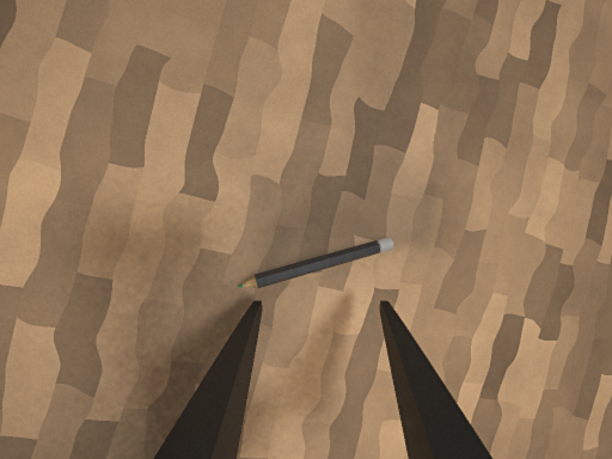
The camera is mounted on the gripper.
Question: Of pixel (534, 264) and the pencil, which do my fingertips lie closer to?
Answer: the pencil

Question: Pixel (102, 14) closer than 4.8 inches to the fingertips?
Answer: no

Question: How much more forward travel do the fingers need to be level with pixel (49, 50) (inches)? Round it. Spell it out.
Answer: two inches

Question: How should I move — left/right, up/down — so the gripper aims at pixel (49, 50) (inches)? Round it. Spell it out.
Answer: five inches to the left, five inches up

